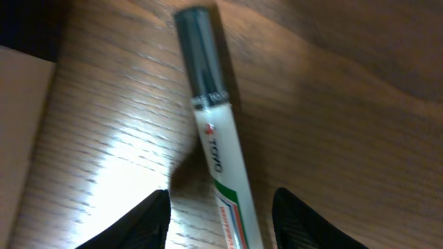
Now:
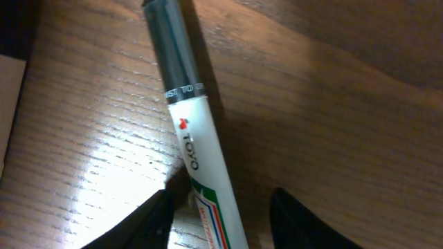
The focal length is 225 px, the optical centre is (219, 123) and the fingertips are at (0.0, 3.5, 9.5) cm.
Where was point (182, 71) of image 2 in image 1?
[210, 80]
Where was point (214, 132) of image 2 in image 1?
[237, 138]
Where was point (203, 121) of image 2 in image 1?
[228, 128]
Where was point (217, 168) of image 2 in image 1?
[238, 171]
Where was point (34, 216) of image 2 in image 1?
[57, 211]
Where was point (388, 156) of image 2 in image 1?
[390, 162]
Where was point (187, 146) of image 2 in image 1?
[212, 150]
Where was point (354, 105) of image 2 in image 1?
[363, 115]
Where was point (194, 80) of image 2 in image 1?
[220, 88]
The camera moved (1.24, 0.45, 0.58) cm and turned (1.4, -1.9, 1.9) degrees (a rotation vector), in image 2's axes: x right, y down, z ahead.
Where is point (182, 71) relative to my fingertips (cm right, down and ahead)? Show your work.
Same point in image 1: (210, 80)
Lens distortion: small
With the camera's turn undone = (210, 80) rotated by (-1.4, 1.9, -1.9) degrees = (216, 86)
Disparity in x = 216 - 182 = 34 px
Pixels from centre = 216 - 219 = -3 px
Depth = (focal length * move right - pixels from centre * move ahead) / disparity = (225 * 1.24 - (-3) * 0.58) / 34 = (279 - (-1.74)) / 34 = 280.74 / 34 = 8.3 cm
Right of the camera = (x - centre x) * depth / focal length = (182 - 219) * 8.3 / 225 = -1.4 cm
Down from the camera = (y - centre y) * depth / focal length = (71 - 123) * 8.3 / 225 = -1.9 cm
From the fingertips = (right, down, depth) - fingertips = (-1.4, -1.9, 8.3) - (0.0, 3.5, 9.5) = (-1.4, -5.4, -1.2) cm
Is that point where the fingertips would close? no
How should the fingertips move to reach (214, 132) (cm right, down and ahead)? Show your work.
Same point in image 1: (237, 138)
Lens distortion: small
With the camera's turn undone = (237, 138) rotated by (-1.4, 1.9, -1.9) degrees = (245, 143)
Disparity in x = 245 - 214 = 31 px
Pixels from centre = 245 - 219 = 26 px
Depth = (focal length * move right - pixels from centre * move ahead) / disparity = (225 * 1.24 - 26 * 0.58) / 31 = (279 - 15.08) / 31 = 263.92 / 31 = 8.5 cm
Right of the camera = (x - centre x) * depth / focal length = (214 - 219) * 8.5 / 225 = -0.2 cm
Down from the camera = (y - centre y) * depth / focal length = (132 - 123) * 8.5 / 225 = 0.3 cm
From the fingertips = (right, down, depth) - fingertips = (-0.2, 0.3, 8.5) - (0.0, 3.5, 9.5) = (-0.2, -3.2, -1.0) cm
Is that point where the fingertips would close? no
